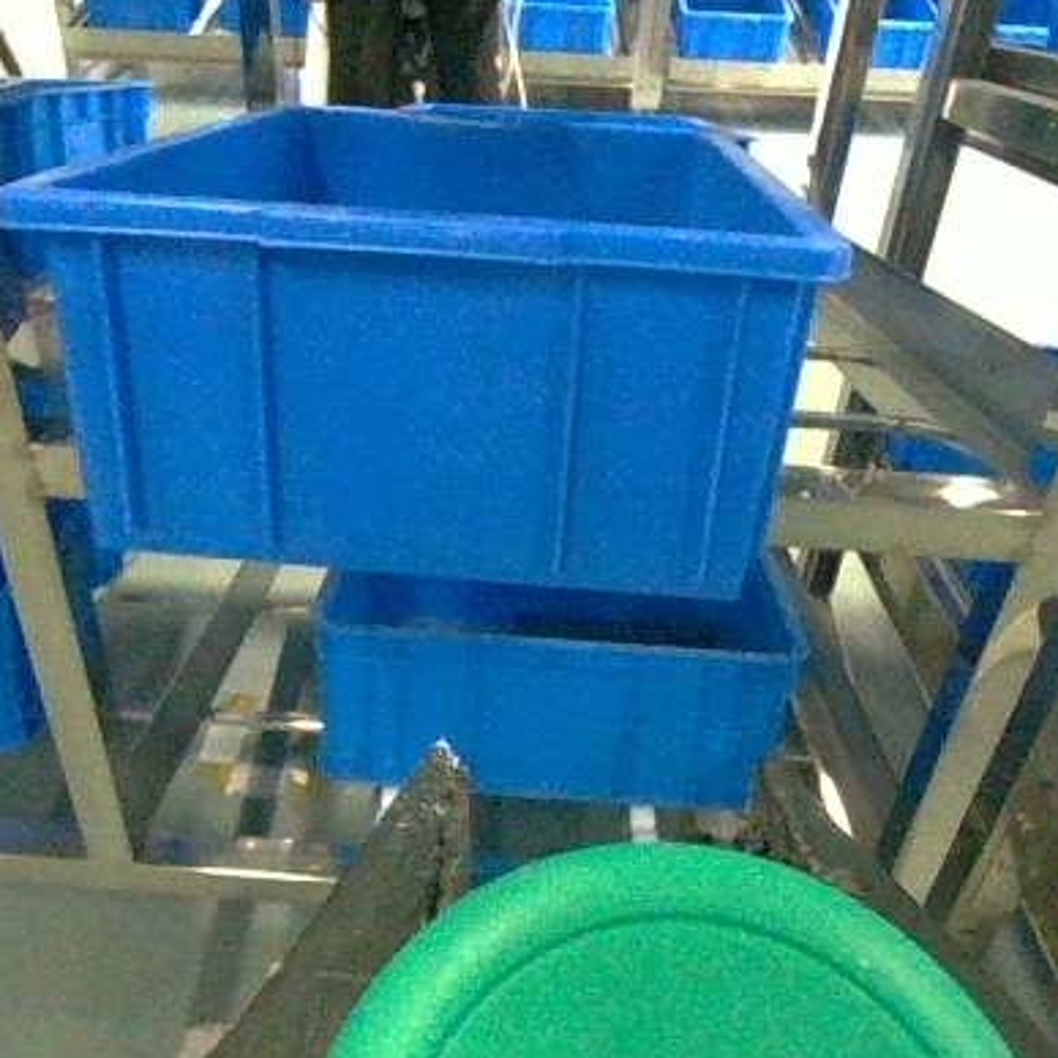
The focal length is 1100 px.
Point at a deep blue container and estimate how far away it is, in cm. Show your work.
Location: (366, 336)
Opposite edges: (60, 311), (800, 367)
Size in the image = sqrt((800 - 60)^2 + (367 - 311)^2) = 742 px
Real size: about 32.1 cm
Distance = focal length * real size / size in the image = 1100 * 32.1 / 742 = 47.6 cm
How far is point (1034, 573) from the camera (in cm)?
69.5
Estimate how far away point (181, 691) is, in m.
1.079
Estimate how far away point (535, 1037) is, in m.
0.064
